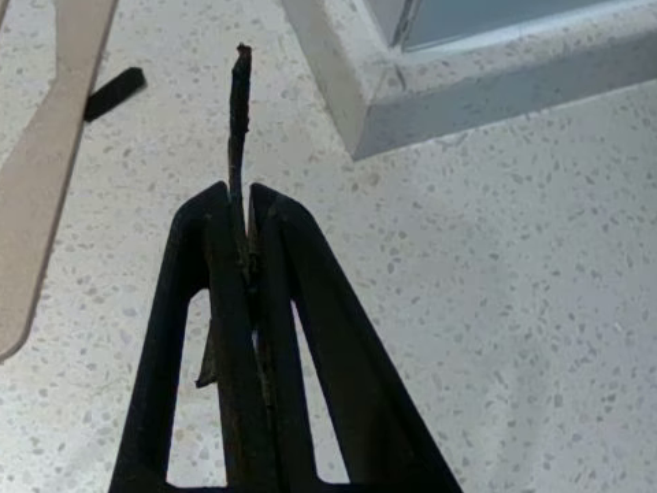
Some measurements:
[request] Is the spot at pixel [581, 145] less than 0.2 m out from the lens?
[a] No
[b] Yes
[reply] a
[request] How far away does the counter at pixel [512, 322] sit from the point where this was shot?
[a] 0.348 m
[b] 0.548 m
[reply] a
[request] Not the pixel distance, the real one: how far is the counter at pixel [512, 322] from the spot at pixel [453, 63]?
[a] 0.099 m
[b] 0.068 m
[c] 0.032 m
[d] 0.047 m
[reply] a
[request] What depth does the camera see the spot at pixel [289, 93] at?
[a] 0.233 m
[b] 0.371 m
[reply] b
